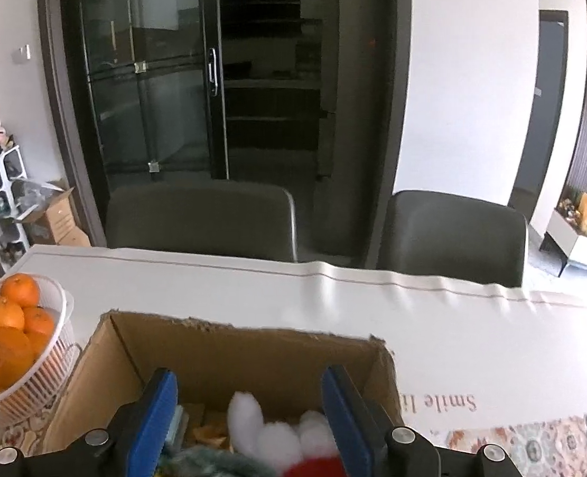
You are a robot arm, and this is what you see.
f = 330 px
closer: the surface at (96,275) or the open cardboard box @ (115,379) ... the open cardboard box @ (115,379)
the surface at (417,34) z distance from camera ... 99.2 cm
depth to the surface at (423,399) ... 34.8 cm
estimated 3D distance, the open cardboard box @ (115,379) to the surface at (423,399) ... 35.1 cm
